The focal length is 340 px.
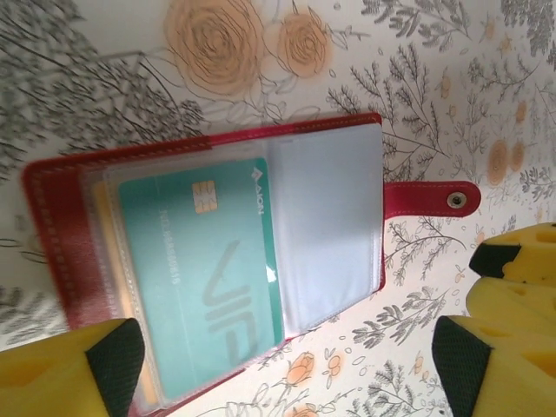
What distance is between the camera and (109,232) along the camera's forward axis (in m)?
0.106

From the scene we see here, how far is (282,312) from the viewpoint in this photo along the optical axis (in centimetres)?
15.3

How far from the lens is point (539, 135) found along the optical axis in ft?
1.085

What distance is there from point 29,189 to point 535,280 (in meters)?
0.192

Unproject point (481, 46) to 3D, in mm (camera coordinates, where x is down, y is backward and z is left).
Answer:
(-116, -238, -143)

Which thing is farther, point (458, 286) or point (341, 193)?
point (458, 286)

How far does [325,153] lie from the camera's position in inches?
6.06

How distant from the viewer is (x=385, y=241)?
207 millimetres

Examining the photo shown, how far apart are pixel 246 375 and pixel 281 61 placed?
0.143 metres

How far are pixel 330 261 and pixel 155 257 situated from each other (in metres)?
0.086

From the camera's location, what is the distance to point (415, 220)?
0.732 feet

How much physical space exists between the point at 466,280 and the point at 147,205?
0.272 meters

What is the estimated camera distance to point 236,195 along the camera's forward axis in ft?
0.423

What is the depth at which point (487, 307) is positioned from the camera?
0.125m

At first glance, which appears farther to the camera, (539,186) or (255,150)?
(539,186)

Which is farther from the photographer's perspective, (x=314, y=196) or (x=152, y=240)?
(x=314, y=196)

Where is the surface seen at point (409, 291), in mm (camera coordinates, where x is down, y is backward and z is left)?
(57, -233, -89)
